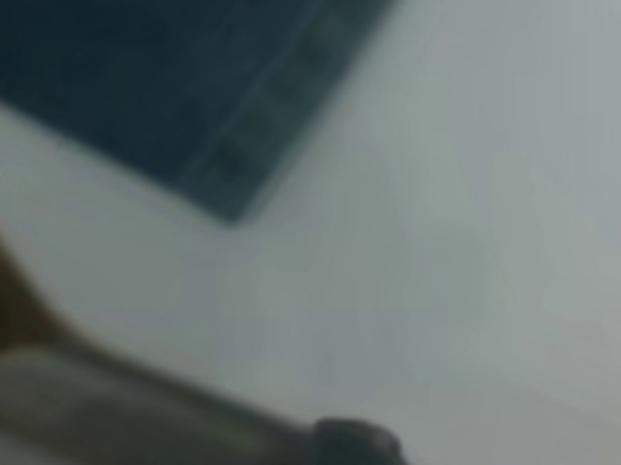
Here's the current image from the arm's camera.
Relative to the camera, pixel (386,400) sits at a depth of 36.5 centimetres.
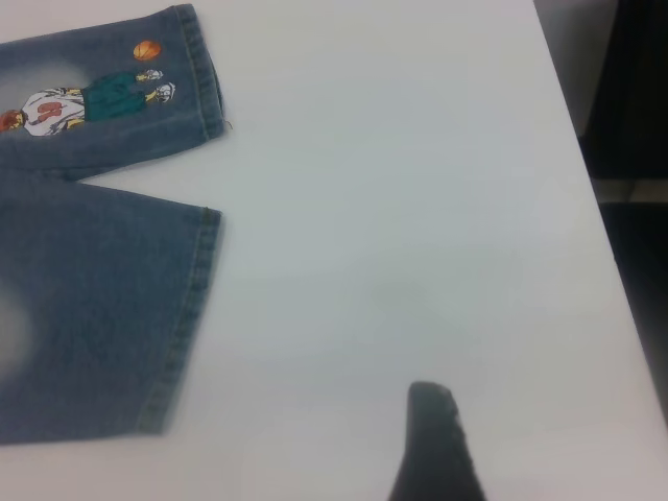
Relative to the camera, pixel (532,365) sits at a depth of 42.9 centimetres.
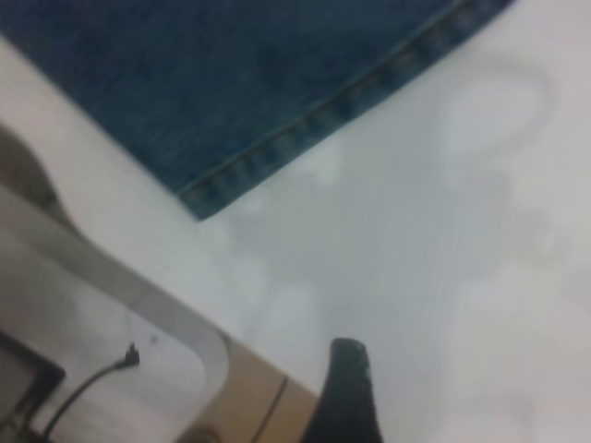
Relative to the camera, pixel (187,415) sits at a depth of 63.4 centimetres.
